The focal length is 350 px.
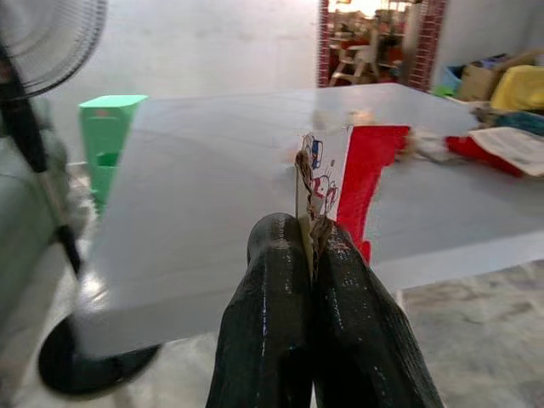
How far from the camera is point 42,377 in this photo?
3.139 feet

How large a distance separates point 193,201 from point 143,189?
0.274 feet

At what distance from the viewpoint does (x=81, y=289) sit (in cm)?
28.5

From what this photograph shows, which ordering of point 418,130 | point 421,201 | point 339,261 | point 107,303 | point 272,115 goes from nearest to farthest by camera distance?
point 339,261, point 107,303, point 421,201, point 418,130, point 272,115

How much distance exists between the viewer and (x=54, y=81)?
2.298ft

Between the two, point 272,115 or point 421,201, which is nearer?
point 421,201

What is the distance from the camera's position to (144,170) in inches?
20.01

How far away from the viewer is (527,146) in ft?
1.39

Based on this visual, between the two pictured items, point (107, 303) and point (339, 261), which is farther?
point (107, 303)

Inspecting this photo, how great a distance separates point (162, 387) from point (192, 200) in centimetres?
78.9

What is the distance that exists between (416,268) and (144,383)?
37.47 inches

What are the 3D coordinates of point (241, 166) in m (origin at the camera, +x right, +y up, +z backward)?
(-0.048, 0.056, -0.505)

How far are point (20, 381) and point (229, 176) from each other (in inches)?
39.90

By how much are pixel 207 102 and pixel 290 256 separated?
912mm

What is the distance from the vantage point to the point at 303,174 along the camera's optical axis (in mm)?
89

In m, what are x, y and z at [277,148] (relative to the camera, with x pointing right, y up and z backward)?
(0.005, 0.092, -0.570)

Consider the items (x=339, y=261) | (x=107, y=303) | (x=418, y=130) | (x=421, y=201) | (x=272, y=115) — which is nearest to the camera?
(x=339, y=261)

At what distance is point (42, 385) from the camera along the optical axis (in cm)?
95.0

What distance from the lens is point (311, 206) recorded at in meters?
0.09

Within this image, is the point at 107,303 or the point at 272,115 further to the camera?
the point at 272,115

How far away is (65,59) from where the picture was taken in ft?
2.26

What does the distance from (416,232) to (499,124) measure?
353 mm

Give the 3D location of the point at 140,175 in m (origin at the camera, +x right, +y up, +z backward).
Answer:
(-0.191, 0.041, -0.493)
